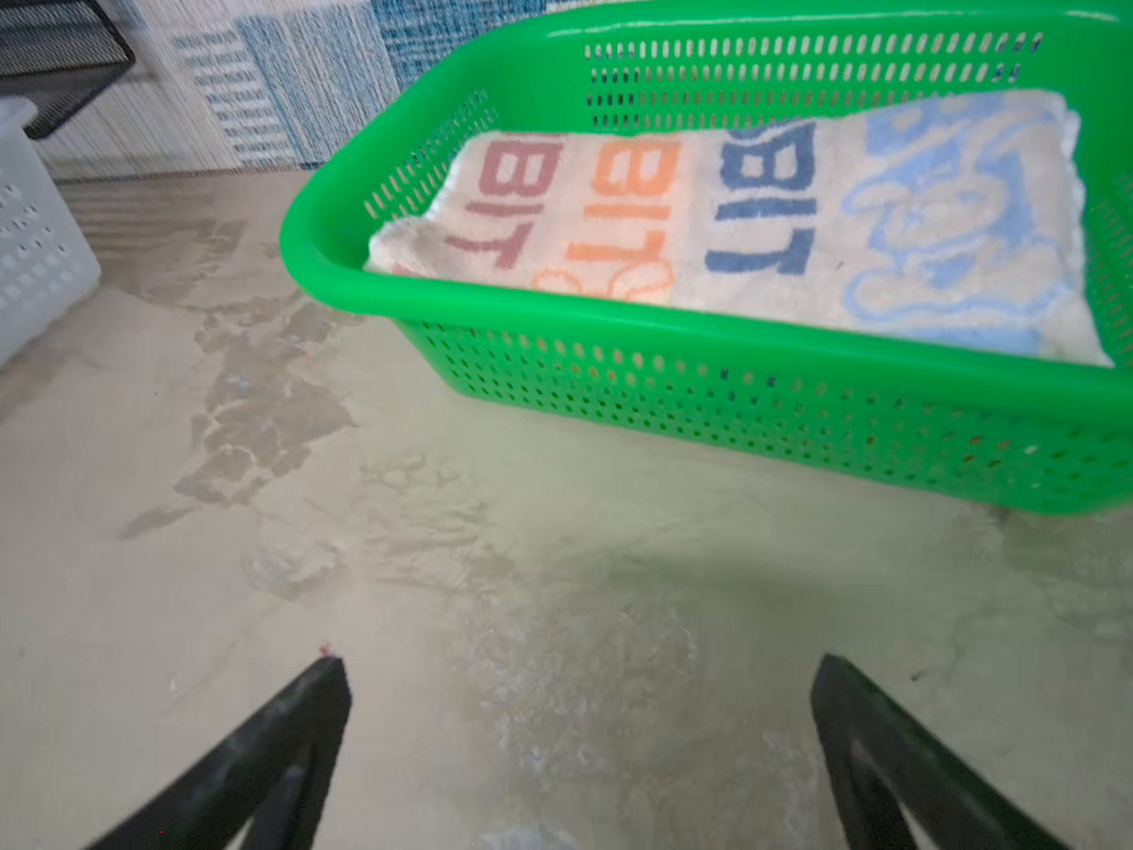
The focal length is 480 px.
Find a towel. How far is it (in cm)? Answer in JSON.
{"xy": [898, 219], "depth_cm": 16.7}
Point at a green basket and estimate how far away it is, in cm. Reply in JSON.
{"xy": [1054, 438], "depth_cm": 13.8}
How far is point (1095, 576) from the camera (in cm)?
17.3
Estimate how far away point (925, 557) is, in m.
0.183
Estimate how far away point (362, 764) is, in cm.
16.6
